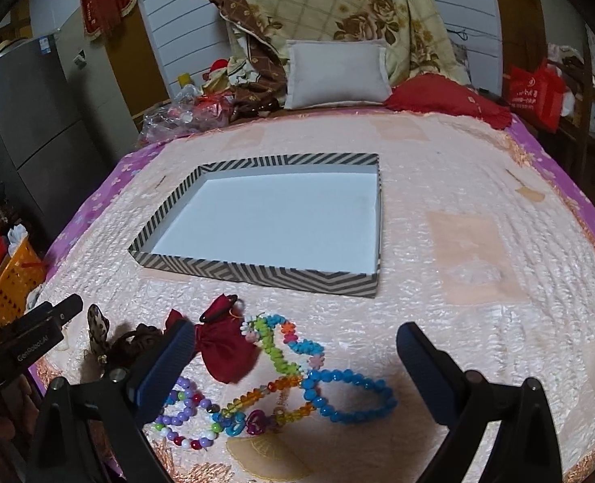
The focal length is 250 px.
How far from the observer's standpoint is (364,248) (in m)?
0.268

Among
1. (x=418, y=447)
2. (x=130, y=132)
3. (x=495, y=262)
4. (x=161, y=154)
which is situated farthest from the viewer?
(x=130, y=132)

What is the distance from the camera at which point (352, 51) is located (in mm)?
772

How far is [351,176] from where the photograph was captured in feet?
1.209

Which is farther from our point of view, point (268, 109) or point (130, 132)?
point (130, 132)

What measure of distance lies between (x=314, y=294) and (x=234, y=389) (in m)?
0.118

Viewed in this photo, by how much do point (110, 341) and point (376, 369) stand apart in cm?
31.1

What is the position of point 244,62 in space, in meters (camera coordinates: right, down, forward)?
(-0.223, -0.777, 0.850)

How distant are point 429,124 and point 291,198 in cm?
40.4

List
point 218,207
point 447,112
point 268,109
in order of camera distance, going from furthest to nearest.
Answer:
1. point 268,109
2. point 447,112
3. point 218,207

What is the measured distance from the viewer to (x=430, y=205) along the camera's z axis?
299 millimetres

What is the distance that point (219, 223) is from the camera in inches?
13.72

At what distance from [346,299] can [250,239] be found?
5.77 inches

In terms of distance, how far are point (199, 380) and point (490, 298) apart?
11.69 inches

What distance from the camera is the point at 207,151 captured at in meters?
0.598

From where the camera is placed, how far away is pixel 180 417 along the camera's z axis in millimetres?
160

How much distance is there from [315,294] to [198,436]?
0.178 metres

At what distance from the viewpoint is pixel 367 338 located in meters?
0.197

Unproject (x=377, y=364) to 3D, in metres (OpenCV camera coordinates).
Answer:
(0.066, 0.101, 0.179)

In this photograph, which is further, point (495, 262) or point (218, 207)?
point (218, 207)

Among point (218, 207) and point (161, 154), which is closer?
point (218, 207)

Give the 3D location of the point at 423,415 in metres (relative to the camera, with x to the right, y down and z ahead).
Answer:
(0.099, 0.133, 0.138)

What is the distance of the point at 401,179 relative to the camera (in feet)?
1.149
